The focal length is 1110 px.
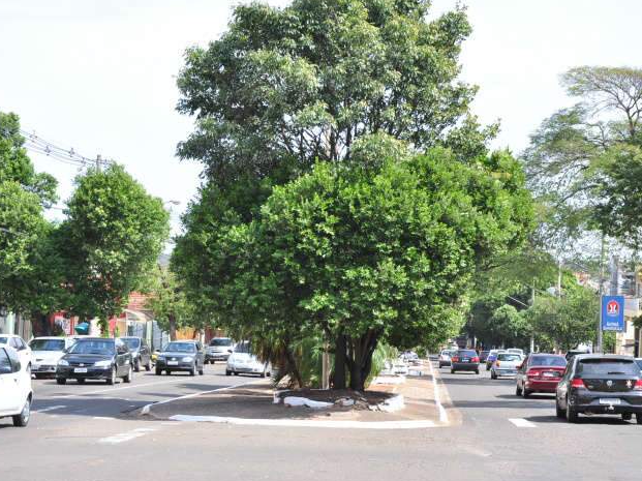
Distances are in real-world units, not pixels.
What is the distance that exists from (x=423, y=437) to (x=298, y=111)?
26.2ft

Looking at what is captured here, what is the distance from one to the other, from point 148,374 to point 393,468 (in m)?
36.2

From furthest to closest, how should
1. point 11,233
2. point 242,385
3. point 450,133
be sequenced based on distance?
1. point 11,233
2. point 242,385
3. point 450,133

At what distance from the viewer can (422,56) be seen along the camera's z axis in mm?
25890

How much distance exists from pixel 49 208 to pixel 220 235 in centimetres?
4443

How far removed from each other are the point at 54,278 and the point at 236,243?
2931 centimetres

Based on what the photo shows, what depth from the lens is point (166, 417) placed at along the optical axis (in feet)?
77.3

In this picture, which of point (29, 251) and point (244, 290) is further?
point (29, 251)

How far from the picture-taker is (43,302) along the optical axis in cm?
5116

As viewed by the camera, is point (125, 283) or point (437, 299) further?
point (125, 283)

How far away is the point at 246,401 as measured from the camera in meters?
28.1

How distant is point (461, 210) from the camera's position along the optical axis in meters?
24.1

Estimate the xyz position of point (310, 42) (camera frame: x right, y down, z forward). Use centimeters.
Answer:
(-23, -446, 2515)

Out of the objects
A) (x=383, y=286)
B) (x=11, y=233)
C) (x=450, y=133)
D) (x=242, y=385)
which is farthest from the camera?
(x=11, y=233)

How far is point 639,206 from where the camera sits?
33708 millimetres

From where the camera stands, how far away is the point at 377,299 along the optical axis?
2279 centimetres

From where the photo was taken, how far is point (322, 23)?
25.4m

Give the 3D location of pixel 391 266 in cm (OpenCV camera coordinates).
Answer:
(143, 53, 2266)

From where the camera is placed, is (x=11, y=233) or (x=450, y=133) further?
(x=11, y=233)

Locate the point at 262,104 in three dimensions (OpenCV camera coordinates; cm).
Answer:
(-137, -314, 2582)

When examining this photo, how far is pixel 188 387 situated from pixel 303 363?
7.11 meters

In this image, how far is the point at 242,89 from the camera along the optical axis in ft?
83.5

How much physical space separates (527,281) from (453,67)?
101 ft
